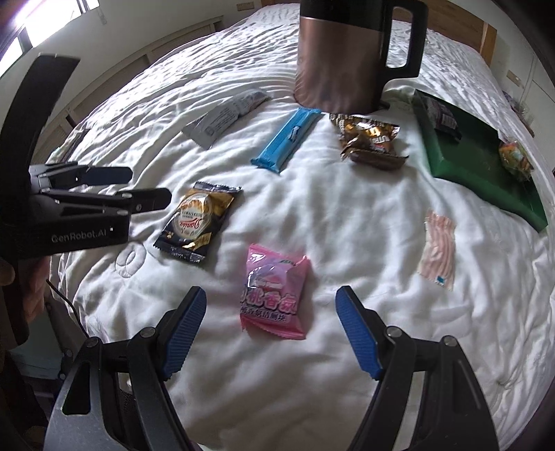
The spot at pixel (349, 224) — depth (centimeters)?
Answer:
~18.5 centimeters
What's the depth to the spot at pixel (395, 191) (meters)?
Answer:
~0.193 meters
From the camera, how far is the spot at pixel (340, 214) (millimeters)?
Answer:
~190 millimeters
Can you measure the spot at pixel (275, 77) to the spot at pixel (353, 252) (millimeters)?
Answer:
~362 millimeters
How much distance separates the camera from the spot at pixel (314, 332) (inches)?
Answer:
~5.9 inches
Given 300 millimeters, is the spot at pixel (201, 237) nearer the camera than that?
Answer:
yes
